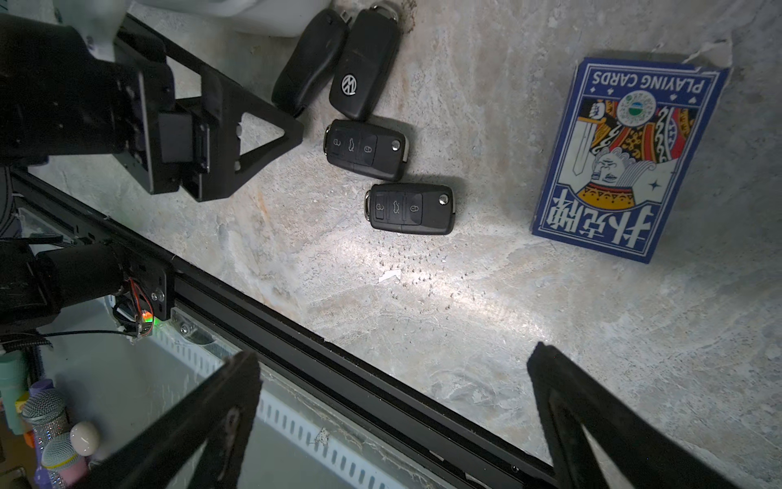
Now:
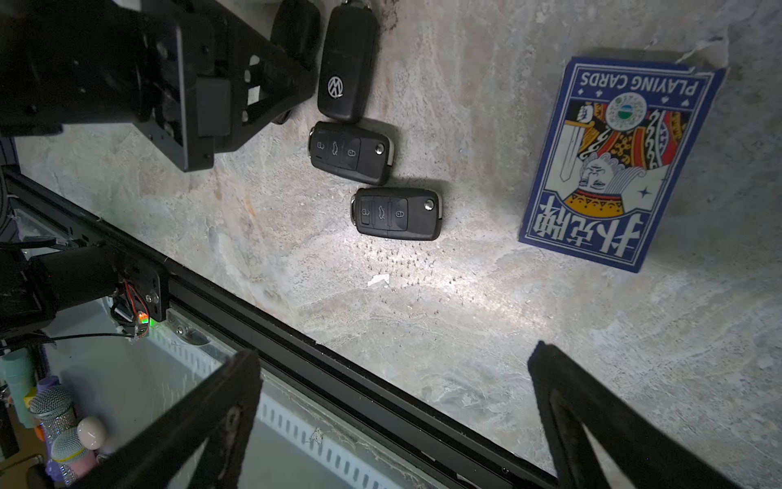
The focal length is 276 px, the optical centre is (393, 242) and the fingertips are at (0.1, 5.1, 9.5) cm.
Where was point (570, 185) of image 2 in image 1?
[582, 179]
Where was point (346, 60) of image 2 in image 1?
[362, 59]
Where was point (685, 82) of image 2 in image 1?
[692, 81]
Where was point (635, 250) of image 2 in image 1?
[646, 241]
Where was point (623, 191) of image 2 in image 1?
[634, 184]
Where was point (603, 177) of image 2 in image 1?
[614, 171]
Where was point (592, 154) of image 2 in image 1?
[604, 148]
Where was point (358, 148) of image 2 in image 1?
[375, 144]
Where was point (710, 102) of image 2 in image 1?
[716, 99]
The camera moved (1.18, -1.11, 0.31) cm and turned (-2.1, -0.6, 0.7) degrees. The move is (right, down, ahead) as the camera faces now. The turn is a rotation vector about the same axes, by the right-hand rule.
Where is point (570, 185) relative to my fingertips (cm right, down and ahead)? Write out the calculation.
Match in image 1: (582, 179)
Lens distortion: small
With the camera's turn undone = (582, 179) rotated by (2.1, 0.6, -0.7) degrees = (587, 165)
Shift in y = 165 - 185 = -20 px
Pixels from centre = 165 - 242 = -77 px
Depth = (focal length * move down - pixels from centre * move ahead) / shift = (276 * (-1.11) - (-77) * 0.31) / (-20) = (-306.36 - (-23.87)) / (-20) = -282.49 / (-20) = 14.1 cm
Right of the camera ~ 9.0 cm
Down from the camera ~ -2.7 cm
Offset = (right, down, depth) - fingertips = (9.0, -2.7, 14.1) - (0.1, 5.1, 9.5) = (8.9, -7.8, 4.6) cm
Between the fingers? no
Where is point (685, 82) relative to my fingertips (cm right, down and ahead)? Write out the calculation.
Match in image 1: (692, 81)
Lens distortion: small
With the camera's turn undone = (692, 81) rotated by (2.1, 0.6, -0.7) degrees = (703, 61)
Shift in y = 61 - 82 = -21 px
Pixels from centre = 61 - 242 = -181 px
Depth = (focal length * move down - pixels from centre * move ahead) / shift = (276 * (-1.11) - (-181) * 0.31) / (-21) = (-306.36 - (-56.11)) / (-21) = -250.25 / (-21) = 11.9 cm
Right of the camera ~ 12.6 cm
Down from the camera ~ -6.5 cm
Offset = (right, down, depth) - fingertips = (12.6, -6.5, 11.9) - (0.1, 5.1, 9.5) = (12.5, -11.6, 2.4) cm
Between the fingers? no
